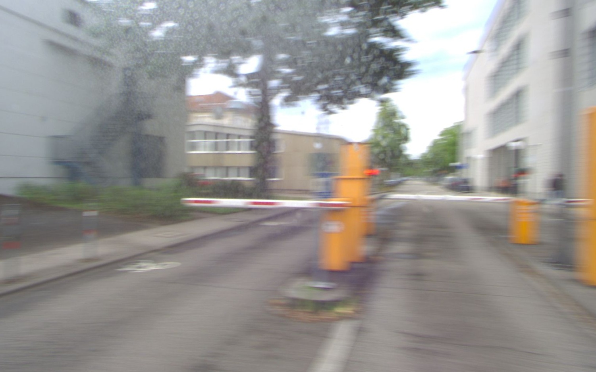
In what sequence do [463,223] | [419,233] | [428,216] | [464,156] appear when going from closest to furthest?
[419,233] < [463,223] < [428,216] < [464,156]

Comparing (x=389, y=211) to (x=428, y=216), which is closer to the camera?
(x=428, y=216)

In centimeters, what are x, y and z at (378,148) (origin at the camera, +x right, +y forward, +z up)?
(871, 4266, 400)

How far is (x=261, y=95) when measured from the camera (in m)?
17.6

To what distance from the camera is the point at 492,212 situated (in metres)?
18.0

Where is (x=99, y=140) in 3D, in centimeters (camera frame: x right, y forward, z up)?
(-803, 1549, 176)

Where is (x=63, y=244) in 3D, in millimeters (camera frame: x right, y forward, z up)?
(-4679, 7658, -1116)

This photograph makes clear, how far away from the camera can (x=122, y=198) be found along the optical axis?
11.4 meters

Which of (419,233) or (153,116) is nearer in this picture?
(419,233)

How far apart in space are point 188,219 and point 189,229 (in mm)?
1765

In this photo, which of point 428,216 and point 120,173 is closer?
point 428,216

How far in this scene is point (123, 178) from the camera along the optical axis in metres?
19.1

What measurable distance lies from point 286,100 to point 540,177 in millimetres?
18246

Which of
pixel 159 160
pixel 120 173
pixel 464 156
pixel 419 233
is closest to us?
pixel 419 233

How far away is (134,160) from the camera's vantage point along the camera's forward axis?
787 inches

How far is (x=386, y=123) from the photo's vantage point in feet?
155

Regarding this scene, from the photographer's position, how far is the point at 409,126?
47.4 metres

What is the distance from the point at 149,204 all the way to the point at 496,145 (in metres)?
39.9

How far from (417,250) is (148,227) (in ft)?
22.3

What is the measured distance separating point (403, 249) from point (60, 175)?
46.8 ft

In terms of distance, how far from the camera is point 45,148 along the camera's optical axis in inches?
591

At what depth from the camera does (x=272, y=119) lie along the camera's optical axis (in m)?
17.8

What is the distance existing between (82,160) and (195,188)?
5084 mm
